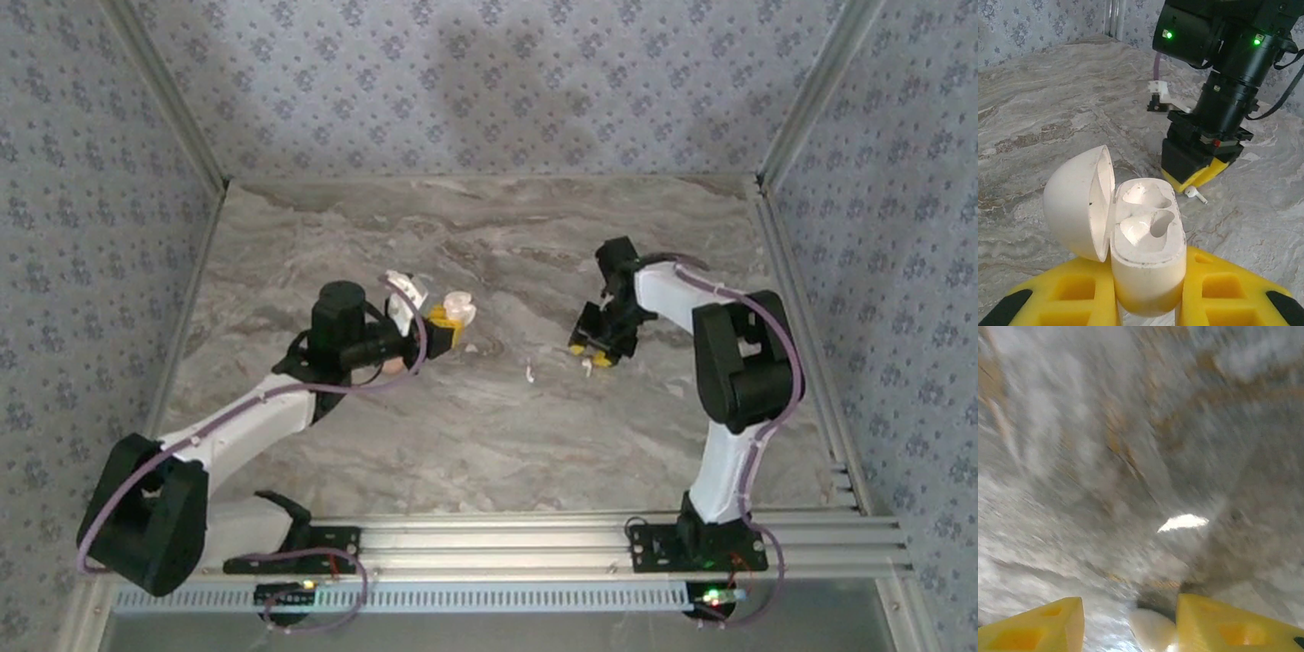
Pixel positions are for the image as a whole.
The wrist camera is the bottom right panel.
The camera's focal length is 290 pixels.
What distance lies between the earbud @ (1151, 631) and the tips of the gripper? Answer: 1.1 centimetres
